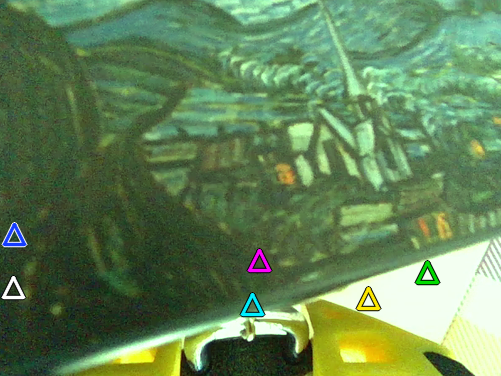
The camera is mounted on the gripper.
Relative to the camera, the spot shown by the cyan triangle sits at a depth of 4.8 cm.
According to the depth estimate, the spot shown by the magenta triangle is 4.8 cm from the camera.
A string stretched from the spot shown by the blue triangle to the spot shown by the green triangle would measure 49.2 cm.
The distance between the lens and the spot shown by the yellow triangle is 35.9 cm.
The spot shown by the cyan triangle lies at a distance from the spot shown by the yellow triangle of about 35.2 cm.
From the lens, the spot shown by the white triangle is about 4.0 cm away.
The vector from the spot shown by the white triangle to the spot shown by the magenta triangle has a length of 3.2 cm.
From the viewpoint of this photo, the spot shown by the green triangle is 44.0 cm away.
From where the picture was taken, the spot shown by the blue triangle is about 4.1 cm away.
